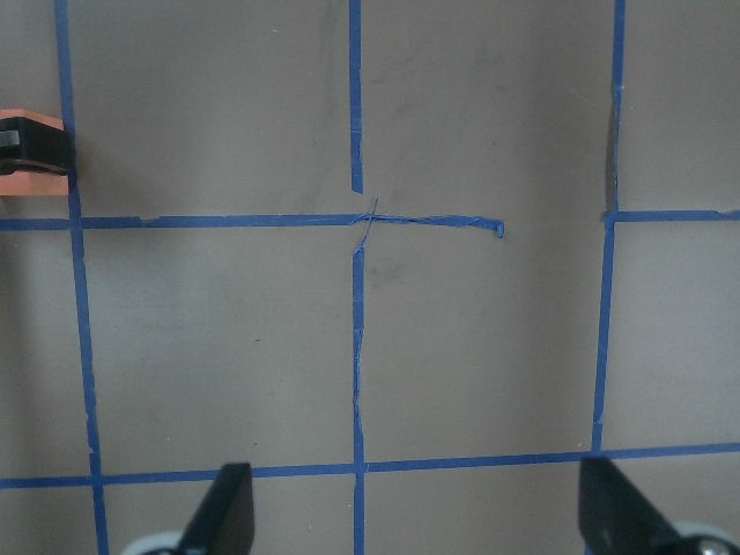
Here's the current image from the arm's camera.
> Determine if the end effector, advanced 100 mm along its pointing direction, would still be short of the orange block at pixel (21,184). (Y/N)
Y
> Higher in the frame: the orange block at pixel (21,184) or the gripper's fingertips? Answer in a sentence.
In the frame, the orange block at pixel (21,184) appears higher than the gripper's fingertips.
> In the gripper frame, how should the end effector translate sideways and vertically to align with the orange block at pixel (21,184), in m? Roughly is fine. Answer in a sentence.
Aligning the claw with the orange block at pixel (21,184) in the end effector's frame takes 0.28 m to the left and 0.10 m up.
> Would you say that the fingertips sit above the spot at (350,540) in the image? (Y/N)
Y.
